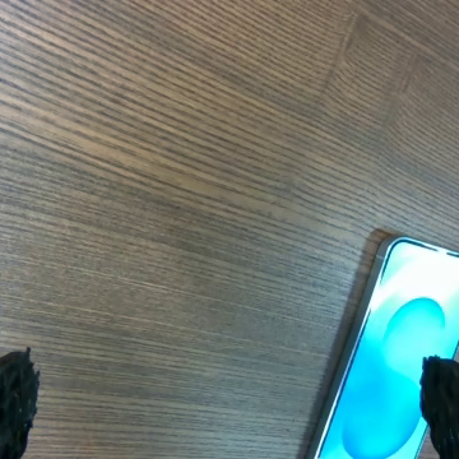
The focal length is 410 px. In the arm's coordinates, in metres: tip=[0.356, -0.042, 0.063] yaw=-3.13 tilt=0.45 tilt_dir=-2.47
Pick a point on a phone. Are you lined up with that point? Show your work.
Phone: pixel (423, 286)
Where the gripper would land: (166, 280)
Offset right in the image ≈ 0.130 m
Offset up in the image ≈ -0.016 m
Image right, in the arm's axes = (cos(yaw), sin(yaw)) = (cos(-3.13), sin(-3.13)) = (-1.000, -0.012)
Image up, in the arm's axes = (-sin(yaw), cos(yaw)) = (0.012, -1.000)
Move = offset right * image right + offset up * image up = 0.130 * (-1.000, -0.012) + (-0.016) * (0.012, -1.000) = (-0.130, 0.014) m
New position = tip + move = (0.356, -0.042) + (-0.130, 0.014) = (0.226, -0.028) m
Length of the move = sqrt((-0.130)^2 + 0.014^2) = 0.131 m
Lined up (within 0.02 m)? 0.131 >= 0.02, so no
